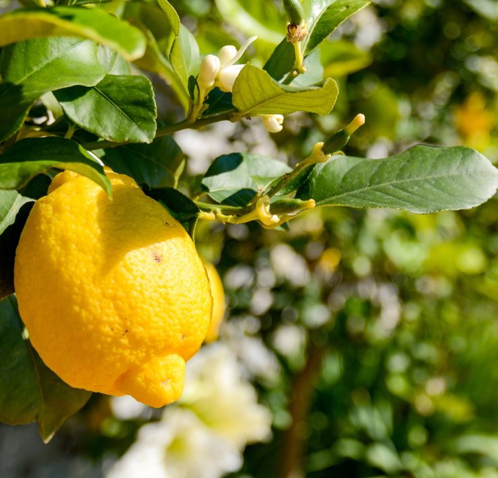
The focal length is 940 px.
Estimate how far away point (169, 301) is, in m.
0.358
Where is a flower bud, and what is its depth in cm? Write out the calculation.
Position in the image: (208, 71)
Edges: (203, 87), (213, 54)
Span in pixels = √((213 - 203)² + (87 - 54)²) = 34 px
Actual span ≈ 1.4 cm
Distance from the camera = focal length · actual span / span in pixels = 940 · 1.4 / 34 = 38.7 cm
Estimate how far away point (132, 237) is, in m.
0.358
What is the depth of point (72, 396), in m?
0.456
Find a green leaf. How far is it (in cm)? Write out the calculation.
Position in the image: (279, 95)
Edges: (233, 91), (334, 100)
Span in pixels = √((334 - 233)² + (100 - 91)²) = 101 px
Actual span ≈ 3.9 cm
Distance from the camera = focal length · actual span / span in pixels = 940 · 3.9 / 101 = 36.3 cm
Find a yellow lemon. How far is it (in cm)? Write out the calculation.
Position in the image: (111, 289)
Edges: (58, 174), (163, 402)
Span in pixels = √((163 - 58)² + (402 - 174)²) = 251 px
Actual span ≈ 9.5 cm
Distance from the camera = focal length · actual span / span in pixels = 940 · 9.5 / 251 = 35.6 cm
